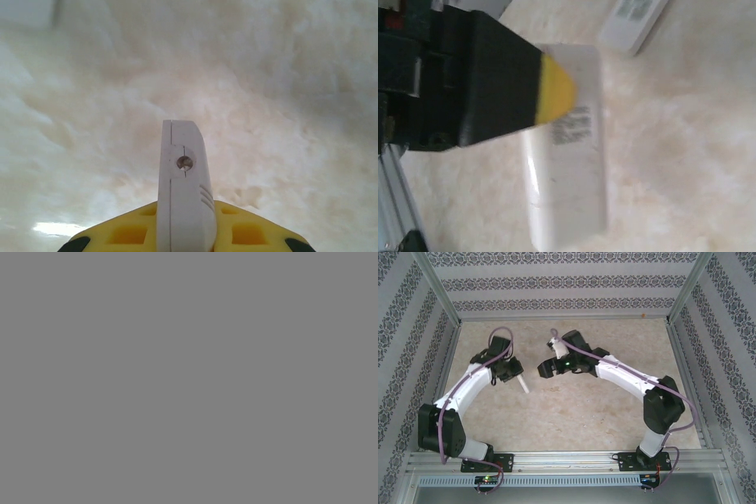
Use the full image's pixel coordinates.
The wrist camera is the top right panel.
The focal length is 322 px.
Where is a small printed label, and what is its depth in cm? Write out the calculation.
Pixel: (568, 127)
Opposite edges: (570, 112), (574, 142)
Apparent size = √((574 − 570)² + (142 − 112)²) = 30 px
True size ≈ 1.8 cm
Distance = focal length × true size ÷ apparent size = 322 × 1.8 ÷ 30 = 19.3 cm
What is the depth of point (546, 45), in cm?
18.5
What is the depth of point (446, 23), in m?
0.13
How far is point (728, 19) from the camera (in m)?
0.30
